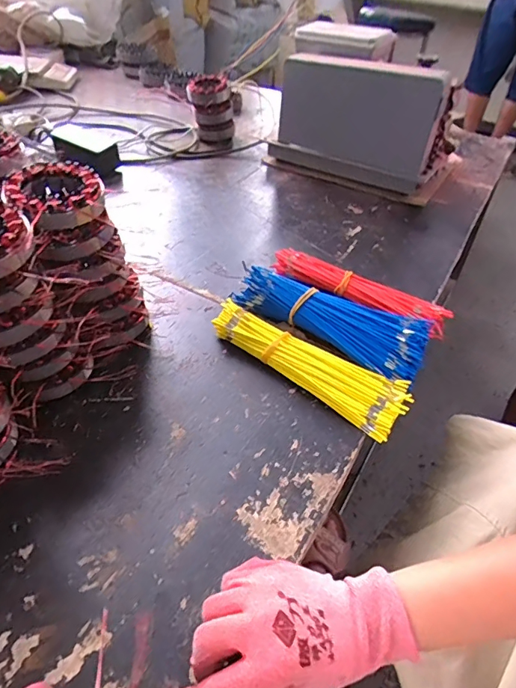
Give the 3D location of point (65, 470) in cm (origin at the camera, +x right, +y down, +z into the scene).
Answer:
(-18.1, 11.9, 42.8)

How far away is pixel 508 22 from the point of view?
76.81 inches

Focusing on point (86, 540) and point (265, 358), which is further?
point (265, 358)

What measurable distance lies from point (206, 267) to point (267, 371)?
0.222 metres

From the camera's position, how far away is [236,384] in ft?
1.665

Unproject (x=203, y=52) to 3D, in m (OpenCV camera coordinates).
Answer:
(-0.248, -1.315, 2.051)

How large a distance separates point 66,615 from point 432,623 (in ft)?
0.858

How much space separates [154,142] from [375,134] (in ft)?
1.562

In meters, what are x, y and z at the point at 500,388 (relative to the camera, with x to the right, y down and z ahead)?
(0.671, 0.123, 1.256)

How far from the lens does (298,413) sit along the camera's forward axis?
47.9 cm

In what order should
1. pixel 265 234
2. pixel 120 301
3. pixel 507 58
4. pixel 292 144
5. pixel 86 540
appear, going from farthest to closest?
pixel 507 58, pixel 292 144, pixel 265 234, pixel 120 301, pixel 86 540

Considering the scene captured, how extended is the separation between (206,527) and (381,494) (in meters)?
0.733

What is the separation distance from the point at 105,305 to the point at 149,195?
420 mm

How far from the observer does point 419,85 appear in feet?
2.423

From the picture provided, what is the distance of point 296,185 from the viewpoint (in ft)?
2.912

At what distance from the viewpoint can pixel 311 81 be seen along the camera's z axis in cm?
84.5

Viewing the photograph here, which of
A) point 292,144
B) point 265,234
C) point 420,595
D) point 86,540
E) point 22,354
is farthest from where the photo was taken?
point 292,144

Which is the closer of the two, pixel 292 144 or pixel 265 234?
pixel 265 234

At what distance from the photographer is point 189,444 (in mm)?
453

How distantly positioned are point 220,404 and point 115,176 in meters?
0.626

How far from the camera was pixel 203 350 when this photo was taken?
0.546m

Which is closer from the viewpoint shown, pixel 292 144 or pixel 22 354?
pixel 22 354

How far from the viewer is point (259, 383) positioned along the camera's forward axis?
51.1 centimetres
